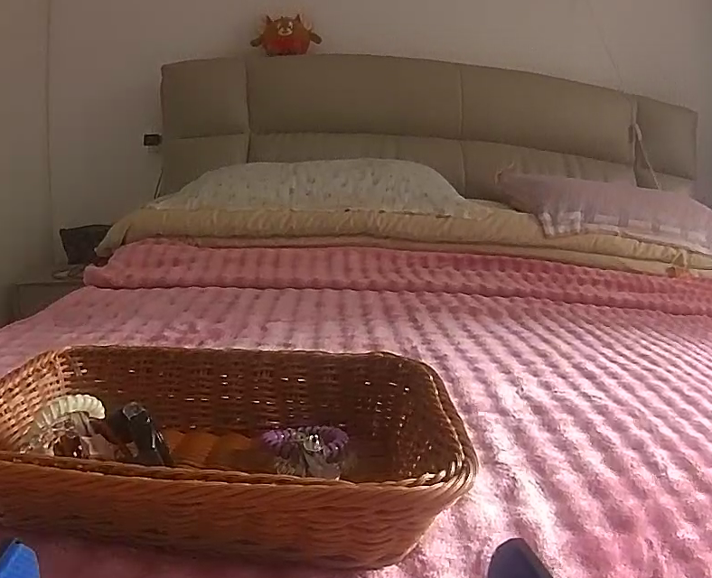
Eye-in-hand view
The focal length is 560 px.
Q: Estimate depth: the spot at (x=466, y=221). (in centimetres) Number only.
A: 121.5
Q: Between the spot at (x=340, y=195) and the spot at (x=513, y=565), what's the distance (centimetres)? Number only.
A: 118.0
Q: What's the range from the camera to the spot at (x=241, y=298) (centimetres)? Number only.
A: 85.9
